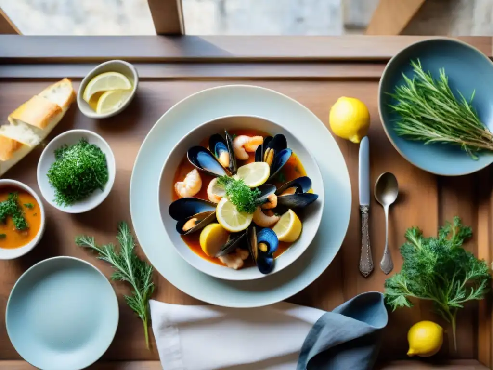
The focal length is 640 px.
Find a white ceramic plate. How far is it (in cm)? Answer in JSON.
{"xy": [221, 109], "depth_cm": 91.3}
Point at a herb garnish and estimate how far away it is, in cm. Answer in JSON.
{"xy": [126, 271], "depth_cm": 91.5}
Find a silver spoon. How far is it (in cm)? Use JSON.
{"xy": [386, 200], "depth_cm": 94.1}
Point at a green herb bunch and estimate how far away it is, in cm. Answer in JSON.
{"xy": [438, 272], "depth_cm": 90.1}
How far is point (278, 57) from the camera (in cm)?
94.3
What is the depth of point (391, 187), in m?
0.94
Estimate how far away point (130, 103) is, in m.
0.95
